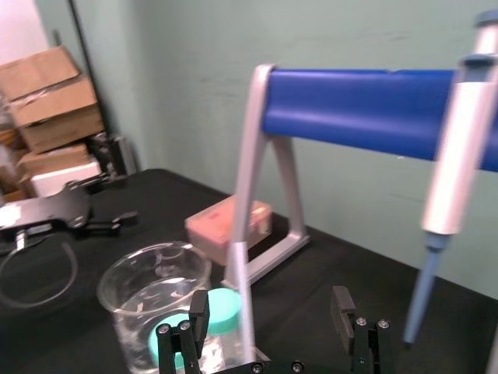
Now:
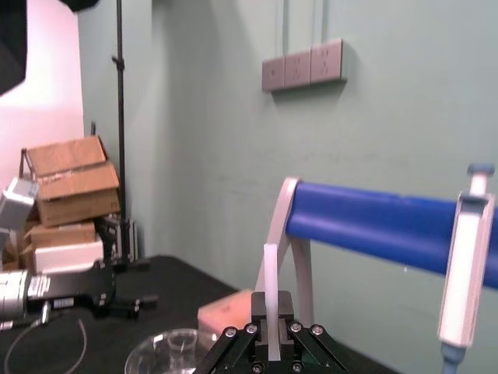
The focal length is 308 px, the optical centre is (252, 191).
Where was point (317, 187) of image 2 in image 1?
[293, 72]
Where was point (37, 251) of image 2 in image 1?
[34, 178]
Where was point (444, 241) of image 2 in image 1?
[437, 120]
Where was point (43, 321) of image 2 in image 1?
[19, 249]
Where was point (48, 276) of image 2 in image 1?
[18, 204]
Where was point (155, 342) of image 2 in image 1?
[131, 259]
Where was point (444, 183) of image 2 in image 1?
[449, 56]
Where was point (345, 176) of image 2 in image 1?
[336, 61]
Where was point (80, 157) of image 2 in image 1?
[49, 74]
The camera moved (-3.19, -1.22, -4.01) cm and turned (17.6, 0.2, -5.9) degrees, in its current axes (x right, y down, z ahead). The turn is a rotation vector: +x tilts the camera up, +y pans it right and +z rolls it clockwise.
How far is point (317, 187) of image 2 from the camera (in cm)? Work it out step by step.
Same point in image 1: (293, 72)
Lens distortion: small
With the camera's turn undone = (293, 72) rotated by (-17.6, -0.2, 5.9) degrees = (296, 176)
Shift in x = 296 - 317 = -21 px
Pixels from centre = 296 - 252 = 44 px
Depth = (focal length · move right - pixels from centre · move ahead) / shift = (308 · (-3.19) - 44 · (-4.01)) / (-21) = (-982.52 - (-176.44)) / (-21) = -806.08 / (-21) = 38.4 cm
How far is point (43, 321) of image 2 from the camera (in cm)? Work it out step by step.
Same point in image 1: (19, 249)
Lens distortion: small
With the camera's turn undone = (19, 249) rotated by (-17.6, -0.2, 5.9) degrees = (-17, 328)
Shift in x = -17 - 43 = -60 px
Pixels from centre = -17 - 252 = -269 px
Depth = (focal length · move right - pixels from centre · move ahead) / shift = (308 · (-3.19) - (-269) · (-4.01)) / (-60) = (-982.52 - 1078.69) / (-60) = -2061.21 / (-60) = 34.4 cm
